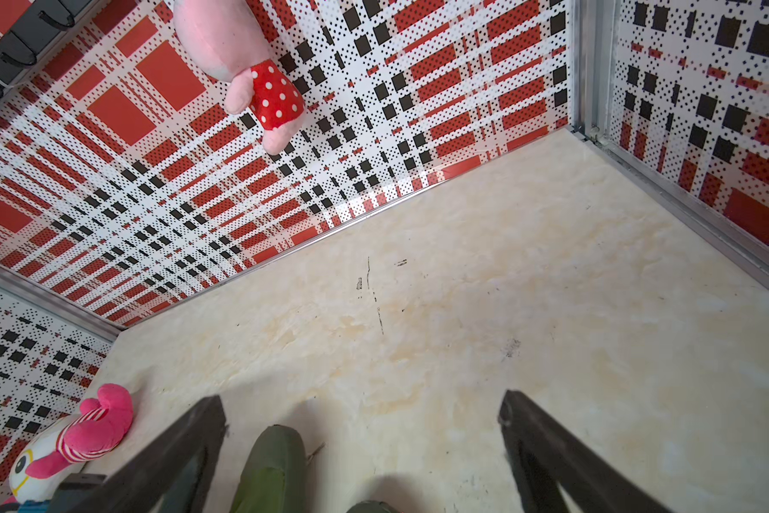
Q1. how do i move the hand so it points straight at the plush toy at (222, 38), left/right and up/down
Measure in cm. Round it.
A1. Slide 16 centimeters to the left and 15 centimeters up.

Q2. How far forward, along the gripper's axis, is the plush toy at (222, 38) from the tips of the jaws? Measure in cm. Round it.
A2. 33 centimeters forward.

